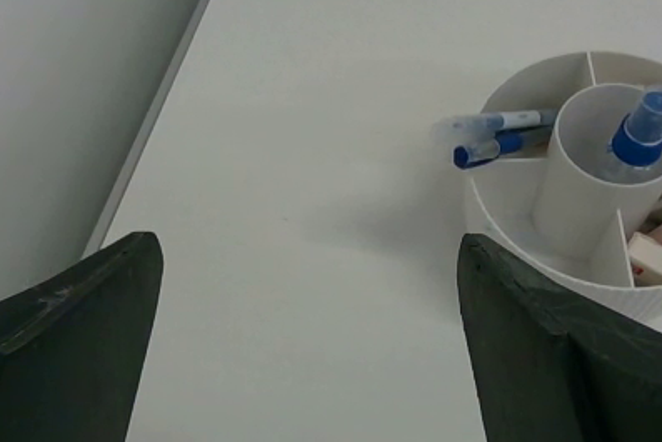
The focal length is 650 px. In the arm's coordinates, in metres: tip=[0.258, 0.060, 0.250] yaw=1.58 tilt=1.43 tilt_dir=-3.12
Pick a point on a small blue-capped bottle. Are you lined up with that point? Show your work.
Small blue-capped bottle: pixel (632, 155)
Spot straight below the gripper: (387, 436)
Gap right in the picture ≈ 0.130 m
Gap up in the picture ≈ 0.103 m
Picture right, in the arm's axes = (cos(yaw), sin(yaw)) = (cos(1.58), sin(1.58)) = (-0.009, 1.000)
Picture up, in the arm's axes = (-sin(yaw), cos(yaw)) = (-1.000, -0.009)
Move = gap right × picture right + gap up × picture up = 0.130 × (-0.009, 1.000) + 0.103 × (-1.000, -0.009) = (-0.104, 0.129) m
Target = tip + move = (0.258, 0.060) + (-0.104, 0.129) = (0.154, 0.189) m
Length of the move = √((-0.104)² + 0.129²) = 0.166 m
Lined up (within 0.02 m)? 0.166 ≥ 0.02, so no
